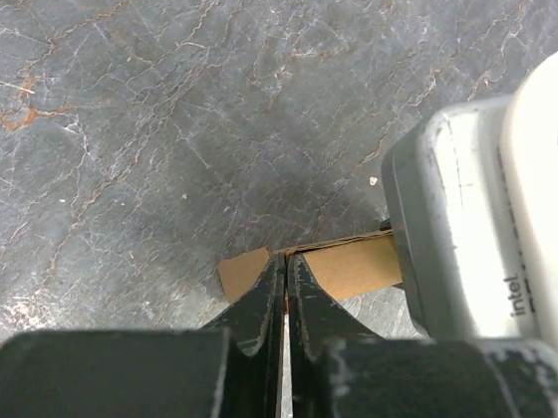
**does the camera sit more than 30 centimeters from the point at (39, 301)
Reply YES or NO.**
NO

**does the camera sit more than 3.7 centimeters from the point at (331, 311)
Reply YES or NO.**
YES

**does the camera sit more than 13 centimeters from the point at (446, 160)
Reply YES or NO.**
NO

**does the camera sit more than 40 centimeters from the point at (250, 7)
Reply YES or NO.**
NO

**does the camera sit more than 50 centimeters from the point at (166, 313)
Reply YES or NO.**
NO

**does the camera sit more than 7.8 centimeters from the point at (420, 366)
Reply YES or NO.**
NO

